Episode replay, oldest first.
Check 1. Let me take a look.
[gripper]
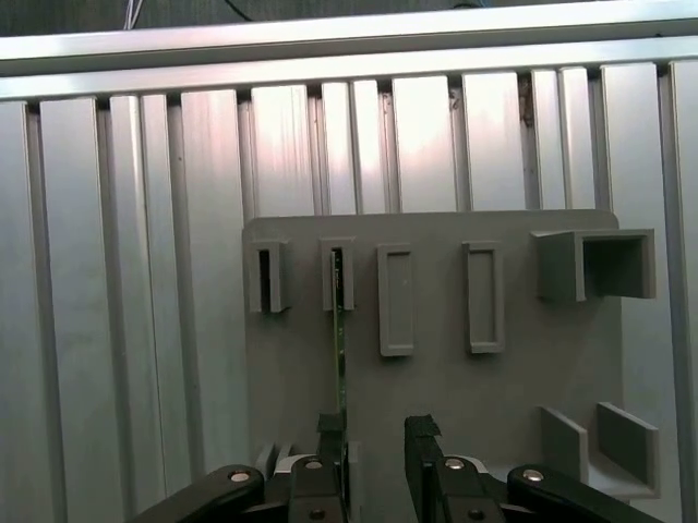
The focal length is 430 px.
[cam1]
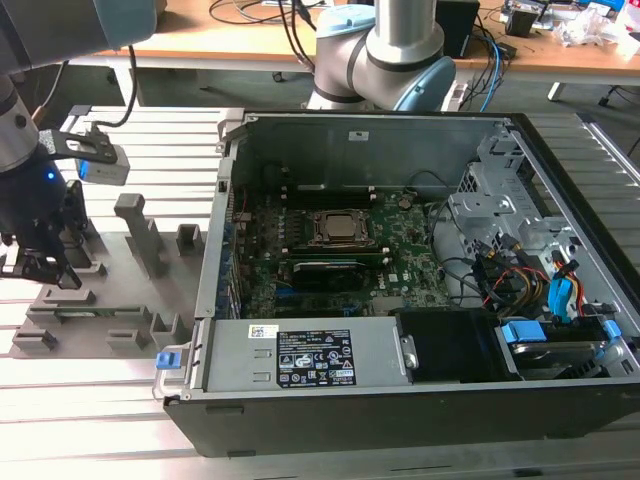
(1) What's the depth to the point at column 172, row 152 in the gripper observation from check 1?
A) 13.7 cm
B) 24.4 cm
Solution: B
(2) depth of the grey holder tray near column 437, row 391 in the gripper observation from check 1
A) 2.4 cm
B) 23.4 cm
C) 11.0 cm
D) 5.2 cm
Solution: B
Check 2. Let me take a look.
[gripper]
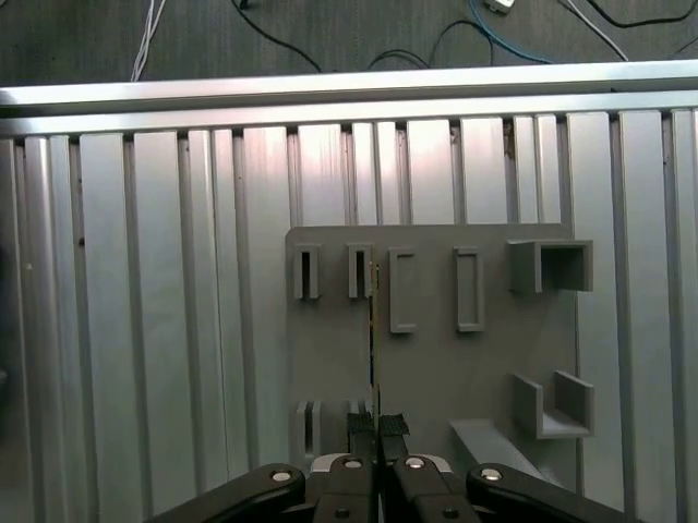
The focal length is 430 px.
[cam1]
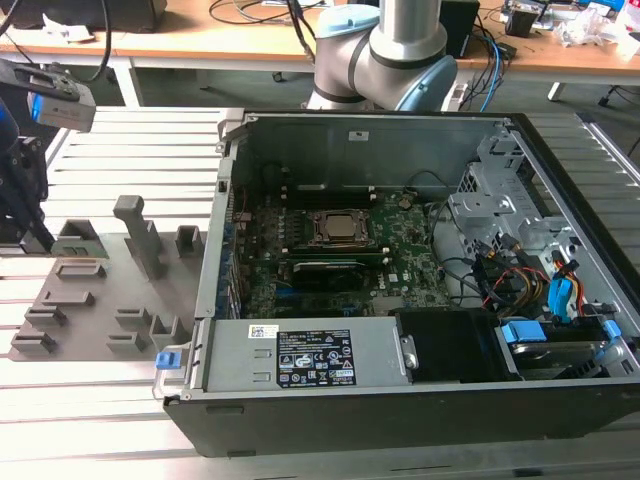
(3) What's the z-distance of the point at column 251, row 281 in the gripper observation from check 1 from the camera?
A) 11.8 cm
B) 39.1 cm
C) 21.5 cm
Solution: C
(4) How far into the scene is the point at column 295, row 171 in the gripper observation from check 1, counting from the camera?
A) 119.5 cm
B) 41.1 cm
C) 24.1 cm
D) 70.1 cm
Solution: C
